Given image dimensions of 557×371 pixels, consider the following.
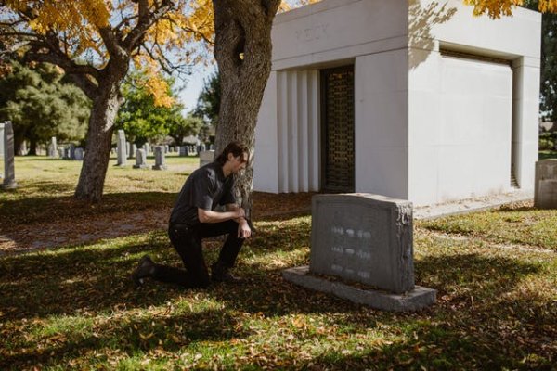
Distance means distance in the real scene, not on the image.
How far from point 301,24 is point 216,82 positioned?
1240 inches

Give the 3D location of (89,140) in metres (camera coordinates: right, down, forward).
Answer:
(-4.71, -1.12, 12.87)

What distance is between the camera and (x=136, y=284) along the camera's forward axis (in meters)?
5.61

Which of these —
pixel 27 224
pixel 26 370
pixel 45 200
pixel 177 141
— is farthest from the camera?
pixel 177 141

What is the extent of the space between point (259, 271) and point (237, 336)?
6.72 feet

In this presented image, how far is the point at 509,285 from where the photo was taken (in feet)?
18.6

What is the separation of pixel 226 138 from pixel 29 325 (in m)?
3.95

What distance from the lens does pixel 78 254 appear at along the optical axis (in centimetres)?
749

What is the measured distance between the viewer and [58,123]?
150 feet

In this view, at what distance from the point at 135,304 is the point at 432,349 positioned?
2.81 meters

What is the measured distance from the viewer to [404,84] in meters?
10.9

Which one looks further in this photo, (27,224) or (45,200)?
(45,200)

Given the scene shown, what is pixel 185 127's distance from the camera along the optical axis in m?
58.1

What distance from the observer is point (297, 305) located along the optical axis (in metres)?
5.07

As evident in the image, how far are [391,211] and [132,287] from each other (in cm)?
291

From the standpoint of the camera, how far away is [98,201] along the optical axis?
504 inches

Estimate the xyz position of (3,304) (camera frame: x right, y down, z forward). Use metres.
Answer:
(-2.78, 1.20, 5.21)

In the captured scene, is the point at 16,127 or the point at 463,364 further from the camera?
the point at 16,127

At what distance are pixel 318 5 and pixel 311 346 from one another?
1015 cm

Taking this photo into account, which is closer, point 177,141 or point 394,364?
point 394,364

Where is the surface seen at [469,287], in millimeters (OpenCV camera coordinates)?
(2079, 1118, 5621)

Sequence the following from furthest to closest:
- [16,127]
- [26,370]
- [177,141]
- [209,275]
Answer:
[177,141], [16,127], [209,275], [26,370]

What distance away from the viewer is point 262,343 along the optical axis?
4121mm
